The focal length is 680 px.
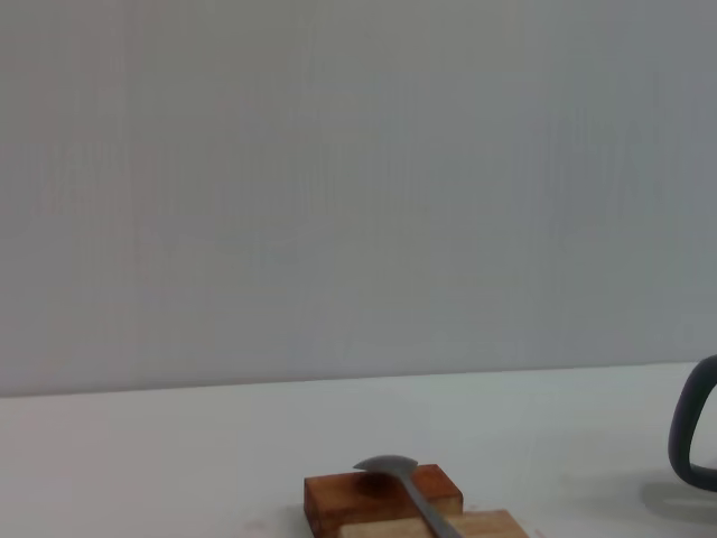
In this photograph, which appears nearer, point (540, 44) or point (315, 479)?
point (315, 479)

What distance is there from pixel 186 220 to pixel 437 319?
0.604 feet

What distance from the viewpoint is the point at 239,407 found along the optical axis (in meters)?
0.424

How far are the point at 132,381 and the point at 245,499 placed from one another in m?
0.172

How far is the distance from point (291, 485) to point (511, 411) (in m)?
0.157

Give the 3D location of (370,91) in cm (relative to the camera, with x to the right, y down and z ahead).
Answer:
(1.2, -11.5, 43.6)

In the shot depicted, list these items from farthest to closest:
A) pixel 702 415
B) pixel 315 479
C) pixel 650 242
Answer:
pixel 650 242 → pixel 702 415 → pixel 315 479

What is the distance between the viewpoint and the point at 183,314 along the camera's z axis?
17.64 inches

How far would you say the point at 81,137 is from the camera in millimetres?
412

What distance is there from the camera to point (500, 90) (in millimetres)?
452

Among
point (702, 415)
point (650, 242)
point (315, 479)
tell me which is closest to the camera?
point (315, 479)

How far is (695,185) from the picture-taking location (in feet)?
1.624

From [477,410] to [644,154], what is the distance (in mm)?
220

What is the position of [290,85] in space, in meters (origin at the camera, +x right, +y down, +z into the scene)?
(-0.038, -0.116, 0.427)

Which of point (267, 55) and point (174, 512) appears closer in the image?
point (174, 512)

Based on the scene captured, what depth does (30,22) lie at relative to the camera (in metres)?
0.393

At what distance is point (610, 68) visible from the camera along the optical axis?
0.463 meters

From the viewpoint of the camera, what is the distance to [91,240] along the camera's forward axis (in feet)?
1.402

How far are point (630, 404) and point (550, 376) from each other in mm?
63

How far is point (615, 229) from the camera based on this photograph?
491mm

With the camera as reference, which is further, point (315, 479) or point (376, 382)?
point (376, 382)

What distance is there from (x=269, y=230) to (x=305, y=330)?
7.3 centimetres

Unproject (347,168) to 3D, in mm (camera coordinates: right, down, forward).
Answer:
(-2, -68, 445)
